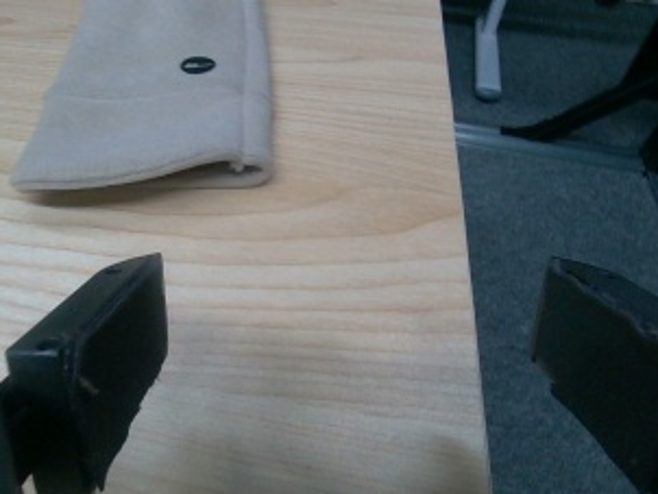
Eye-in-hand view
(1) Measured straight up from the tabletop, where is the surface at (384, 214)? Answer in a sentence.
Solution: Its height is 0.000m.
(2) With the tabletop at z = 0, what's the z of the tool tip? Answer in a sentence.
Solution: I'd estimate 0.025m.
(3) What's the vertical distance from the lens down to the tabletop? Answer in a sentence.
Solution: The camera is at 0.114m.
